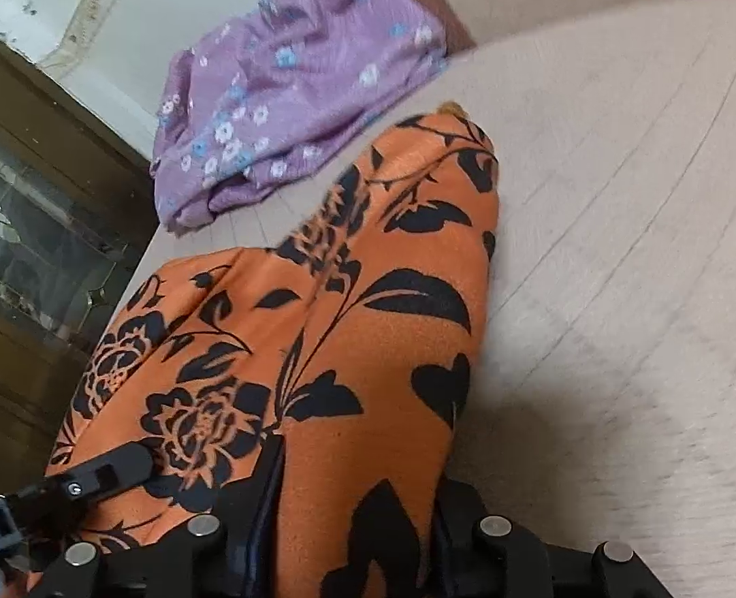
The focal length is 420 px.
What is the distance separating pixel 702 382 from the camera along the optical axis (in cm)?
11.0

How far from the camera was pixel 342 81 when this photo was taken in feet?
1.330

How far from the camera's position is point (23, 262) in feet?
2.433

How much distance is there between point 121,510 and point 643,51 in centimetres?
44.0

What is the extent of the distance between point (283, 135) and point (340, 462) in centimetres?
39.2

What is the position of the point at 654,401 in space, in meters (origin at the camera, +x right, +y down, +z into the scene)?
(0.101, 0.033, 0.118)

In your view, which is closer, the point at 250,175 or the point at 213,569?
the point at 213,569

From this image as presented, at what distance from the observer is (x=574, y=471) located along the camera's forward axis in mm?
123

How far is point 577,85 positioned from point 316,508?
30.9cm

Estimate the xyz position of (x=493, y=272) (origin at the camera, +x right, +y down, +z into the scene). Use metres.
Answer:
(0.061, -0.014, 0.198)

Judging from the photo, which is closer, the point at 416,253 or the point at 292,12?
the point at 416,253

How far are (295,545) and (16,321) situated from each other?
1.016 m

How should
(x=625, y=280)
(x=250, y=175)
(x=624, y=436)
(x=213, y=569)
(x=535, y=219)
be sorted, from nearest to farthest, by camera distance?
(x=213, y=569)
(x=624, y=436)
(x=625, y=280)
(x=535, y=219)
(x=250, y=175)

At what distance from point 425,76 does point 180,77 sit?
53.4 centimetres

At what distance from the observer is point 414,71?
40.2 centimetres

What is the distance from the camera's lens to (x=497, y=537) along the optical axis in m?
0.069

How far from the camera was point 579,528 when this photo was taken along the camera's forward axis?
0.109m

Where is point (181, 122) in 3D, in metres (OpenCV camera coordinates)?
(-0.353, -0.350, 0.703)

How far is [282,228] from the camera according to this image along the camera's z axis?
1.213 ft

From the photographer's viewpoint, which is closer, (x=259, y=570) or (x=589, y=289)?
(x=259, y=570)

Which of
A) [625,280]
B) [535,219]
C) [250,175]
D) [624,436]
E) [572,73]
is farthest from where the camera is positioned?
[250,175]

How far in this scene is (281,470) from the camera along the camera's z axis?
8.9cm

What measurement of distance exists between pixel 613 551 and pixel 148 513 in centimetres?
17.2
